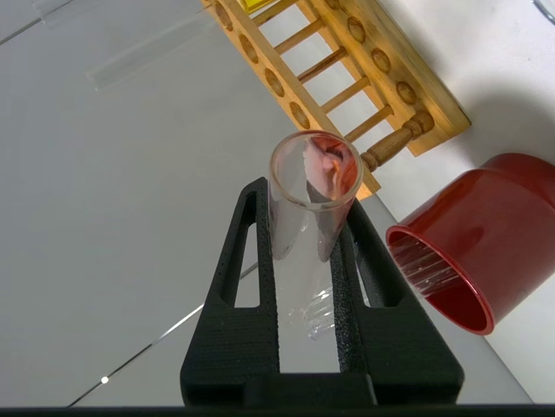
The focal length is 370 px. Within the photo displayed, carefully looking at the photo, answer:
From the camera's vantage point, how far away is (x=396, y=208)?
443 millimetres

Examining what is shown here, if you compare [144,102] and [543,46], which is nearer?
[543,46]

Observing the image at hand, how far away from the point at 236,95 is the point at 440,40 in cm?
27.5

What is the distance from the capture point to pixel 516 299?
0.208 meters

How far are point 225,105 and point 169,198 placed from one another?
5.20 inches

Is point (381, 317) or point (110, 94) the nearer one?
point (381, 317)

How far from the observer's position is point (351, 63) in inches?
11.79

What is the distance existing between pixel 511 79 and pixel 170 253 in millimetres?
365

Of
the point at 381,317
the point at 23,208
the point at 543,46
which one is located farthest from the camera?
the point at 23,208

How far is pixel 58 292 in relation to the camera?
1.380 ft

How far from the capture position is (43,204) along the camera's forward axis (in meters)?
0.424

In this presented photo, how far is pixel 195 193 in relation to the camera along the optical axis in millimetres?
443

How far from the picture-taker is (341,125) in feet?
1.379

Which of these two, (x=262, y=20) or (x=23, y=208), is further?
(x=23, y=208)

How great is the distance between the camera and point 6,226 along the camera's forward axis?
41.8 centimetres

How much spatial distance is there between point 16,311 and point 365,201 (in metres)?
0.429

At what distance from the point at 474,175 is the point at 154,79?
37.3cm

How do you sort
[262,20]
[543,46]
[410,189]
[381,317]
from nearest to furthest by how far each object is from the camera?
[381,317], [543,46], [262,20], [410,189]

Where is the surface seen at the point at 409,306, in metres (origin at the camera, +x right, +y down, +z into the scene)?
(0.029, 0.021, 0.082)

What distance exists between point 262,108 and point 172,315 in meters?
0.270

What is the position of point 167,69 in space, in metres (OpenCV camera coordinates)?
(-0.134, -0.170, 0.450)

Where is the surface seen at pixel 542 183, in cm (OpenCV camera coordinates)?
(14.9, -1.4, 21.3)

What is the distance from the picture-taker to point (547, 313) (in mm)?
320
